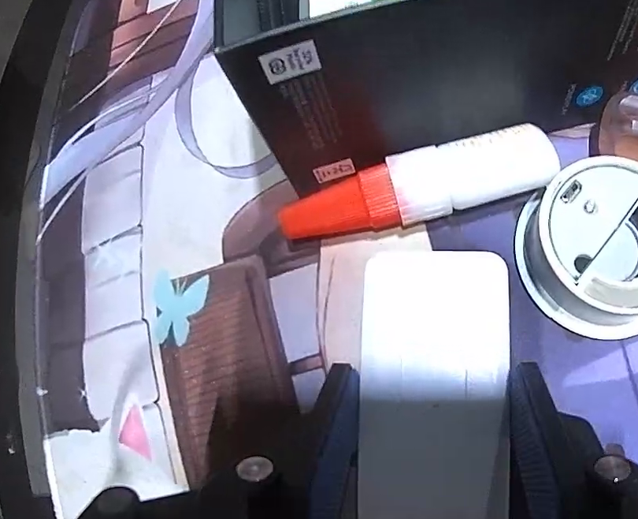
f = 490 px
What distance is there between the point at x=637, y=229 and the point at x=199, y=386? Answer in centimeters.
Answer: 15.0 centimeters or so.
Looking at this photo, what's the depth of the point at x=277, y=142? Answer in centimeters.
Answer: Maybe 13.1 centimeters.
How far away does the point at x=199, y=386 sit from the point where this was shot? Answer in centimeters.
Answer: That's 15.2 centimeters.
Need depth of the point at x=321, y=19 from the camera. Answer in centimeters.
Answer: Roughly 9.4 centimeters.
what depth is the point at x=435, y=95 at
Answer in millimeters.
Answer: That's 124 millimeters.
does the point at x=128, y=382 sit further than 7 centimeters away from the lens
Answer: yep
